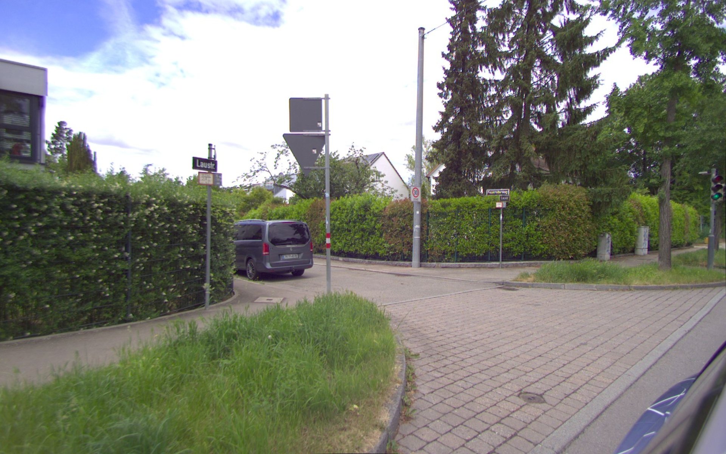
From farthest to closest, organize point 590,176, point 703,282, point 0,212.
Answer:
point 590,176 > point 703,282 > point 0,212

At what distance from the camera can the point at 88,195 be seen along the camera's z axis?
185 inches

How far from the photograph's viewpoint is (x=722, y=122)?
16.0 metres

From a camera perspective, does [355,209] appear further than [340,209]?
No

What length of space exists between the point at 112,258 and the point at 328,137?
374 centimetres

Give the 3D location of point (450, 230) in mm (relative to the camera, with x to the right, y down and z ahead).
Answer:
(3550, 294, 14381)

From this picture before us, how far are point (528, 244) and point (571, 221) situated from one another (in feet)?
6.46

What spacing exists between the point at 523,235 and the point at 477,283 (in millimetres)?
4121

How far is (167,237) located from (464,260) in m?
11.4

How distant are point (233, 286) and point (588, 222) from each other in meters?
13.1

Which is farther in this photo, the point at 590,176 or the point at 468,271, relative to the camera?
the point at 590,176

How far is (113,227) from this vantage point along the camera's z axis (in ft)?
16.3

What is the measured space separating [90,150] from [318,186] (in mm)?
23358

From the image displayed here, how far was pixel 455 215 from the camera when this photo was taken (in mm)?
14245

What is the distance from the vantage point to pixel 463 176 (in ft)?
53.5

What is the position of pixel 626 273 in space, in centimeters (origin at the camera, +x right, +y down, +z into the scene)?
(743, 136, 1039)

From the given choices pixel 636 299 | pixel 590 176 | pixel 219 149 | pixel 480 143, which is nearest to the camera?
pixel 219 149

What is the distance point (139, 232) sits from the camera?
5.27 meters

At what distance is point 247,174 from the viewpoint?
77.3ft

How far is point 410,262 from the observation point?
15294 millimetres

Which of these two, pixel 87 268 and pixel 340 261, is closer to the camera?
pixel 87 268

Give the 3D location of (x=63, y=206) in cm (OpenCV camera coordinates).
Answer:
(-354, -18, 451)

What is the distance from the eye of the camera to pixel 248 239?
12.3 meters
